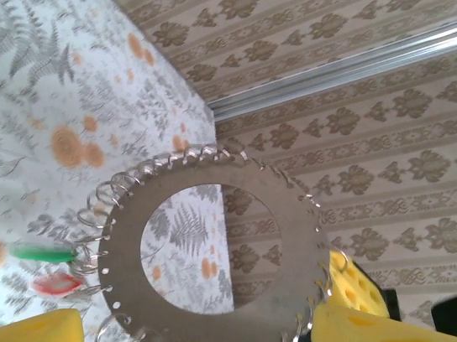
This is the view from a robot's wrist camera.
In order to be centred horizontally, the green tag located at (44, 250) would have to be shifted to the right.
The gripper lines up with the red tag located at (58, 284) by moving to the left.
